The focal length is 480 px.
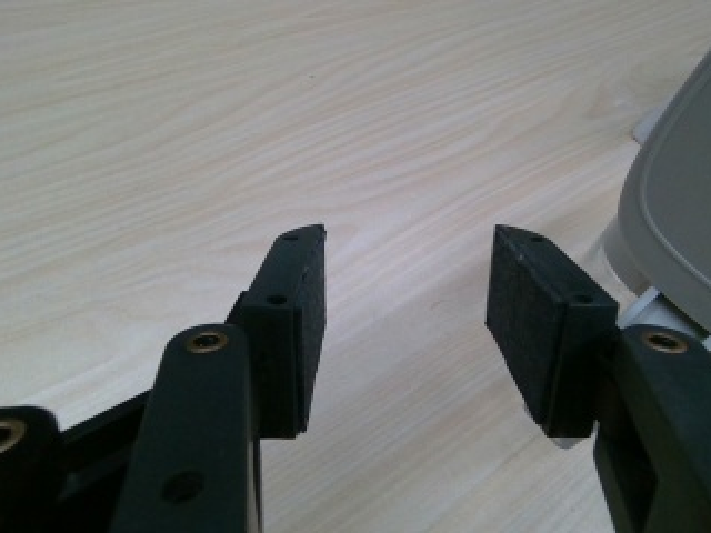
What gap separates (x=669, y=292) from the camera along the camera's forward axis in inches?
5.04

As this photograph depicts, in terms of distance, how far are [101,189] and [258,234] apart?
8.4 centimetres

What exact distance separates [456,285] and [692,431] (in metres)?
0.182

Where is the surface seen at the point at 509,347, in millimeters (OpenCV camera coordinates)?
(33, 17, 101)

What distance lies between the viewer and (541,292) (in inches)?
3.34

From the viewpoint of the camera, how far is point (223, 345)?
7.5 centimetres

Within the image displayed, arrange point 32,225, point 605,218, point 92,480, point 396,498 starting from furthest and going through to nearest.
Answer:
point 605,218 → point 32,225 → point 396,498 → point 92,480

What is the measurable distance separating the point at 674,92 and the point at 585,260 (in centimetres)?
21.5

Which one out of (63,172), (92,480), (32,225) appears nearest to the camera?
(92,480)

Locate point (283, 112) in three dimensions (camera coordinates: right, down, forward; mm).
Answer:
(-44, -95, 298)

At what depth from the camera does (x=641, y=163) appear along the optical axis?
0.119 metres

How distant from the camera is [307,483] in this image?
180 mm

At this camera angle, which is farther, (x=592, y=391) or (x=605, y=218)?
(x=605, y=218)

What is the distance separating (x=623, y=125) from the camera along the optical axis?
13.02 inches

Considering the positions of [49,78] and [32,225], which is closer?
[32,225]

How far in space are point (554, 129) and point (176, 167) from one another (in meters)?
0.240

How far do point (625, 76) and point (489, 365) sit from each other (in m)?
0.293

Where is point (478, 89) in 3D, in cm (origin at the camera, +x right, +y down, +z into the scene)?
(8.7, -12.5, 33.5)

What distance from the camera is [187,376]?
0.222 feet

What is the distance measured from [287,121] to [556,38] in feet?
0.825

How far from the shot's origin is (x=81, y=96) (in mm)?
287

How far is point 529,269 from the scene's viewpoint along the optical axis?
0.090 meters
